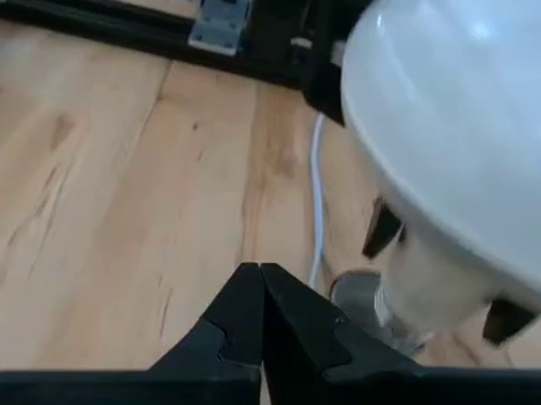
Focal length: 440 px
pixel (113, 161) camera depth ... 31 centimetres
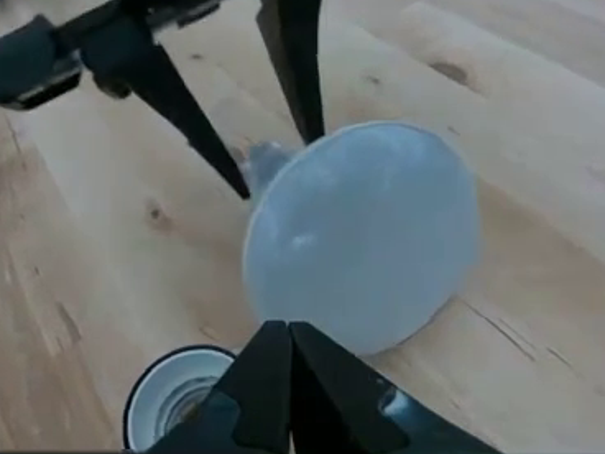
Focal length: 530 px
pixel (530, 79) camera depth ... 31 centimetres
